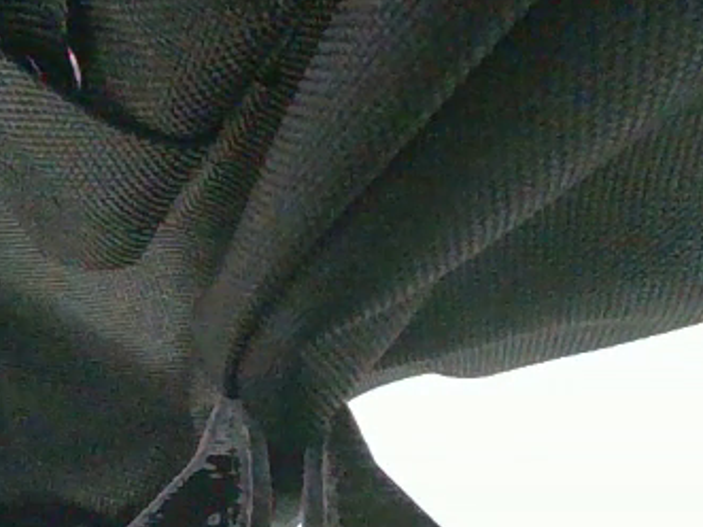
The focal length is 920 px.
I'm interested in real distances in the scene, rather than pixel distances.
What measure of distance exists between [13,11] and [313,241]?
0.05 m

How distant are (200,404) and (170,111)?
0.07 meters

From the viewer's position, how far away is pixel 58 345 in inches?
7.05

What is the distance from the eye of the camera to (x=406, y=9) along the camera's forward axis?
3.51 inches

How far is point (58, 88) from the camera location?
12.0 cm

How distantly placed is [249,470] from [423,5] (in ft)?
0.18

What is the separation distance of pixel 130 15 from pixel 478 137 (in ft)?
0.15

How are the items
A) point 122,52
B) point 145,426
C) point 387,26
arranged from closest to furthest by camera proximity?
point 387,26, point 122,52, point 145,426

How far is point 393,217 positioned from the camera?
0.11 meters

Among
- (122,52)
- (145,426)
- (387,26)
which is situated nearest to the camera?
(387,26)

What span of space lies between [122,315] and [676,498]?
0.10m

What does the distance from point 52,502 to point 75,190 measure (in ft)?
0.29

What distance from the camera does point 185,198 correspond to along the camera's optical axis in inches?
5.19

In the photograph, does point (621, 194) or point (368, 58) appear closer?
point (368, 58)

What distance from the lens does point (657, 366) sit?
0.16m

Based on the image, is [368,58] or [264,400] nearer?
[368,58]

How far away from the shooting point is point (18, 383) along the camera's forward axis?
18.6 cm

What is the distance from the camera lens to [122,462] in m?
0.19

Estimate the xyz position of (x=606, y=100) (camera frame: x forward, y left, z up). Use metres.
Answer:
(0.097, -0.026, 0.017)

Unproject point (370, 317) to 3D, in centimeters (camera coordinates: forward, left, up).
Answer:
(11.8, -0.2, -0.7)

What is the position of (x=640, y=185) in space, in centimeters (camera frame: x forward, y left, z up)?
(11.6, -3.6, 1.0)

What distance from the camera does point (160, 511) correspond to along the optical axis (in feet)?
0.30
